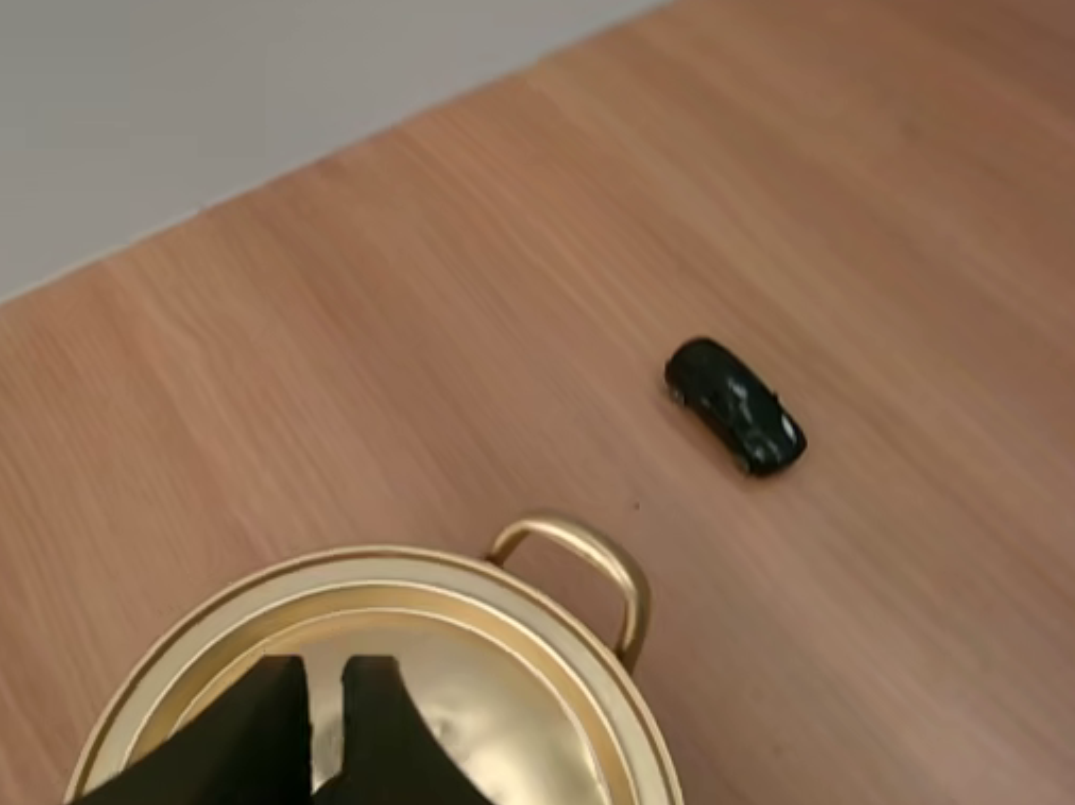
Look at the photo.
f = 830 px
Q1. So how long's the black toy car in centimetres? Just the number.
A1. 6.6

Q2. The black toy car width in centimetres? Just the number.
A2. 2.7

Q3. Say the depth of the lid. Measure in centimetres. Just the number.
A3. 24.3

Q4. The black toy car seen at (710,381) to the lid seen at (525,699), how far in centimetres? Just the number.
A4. 17.2

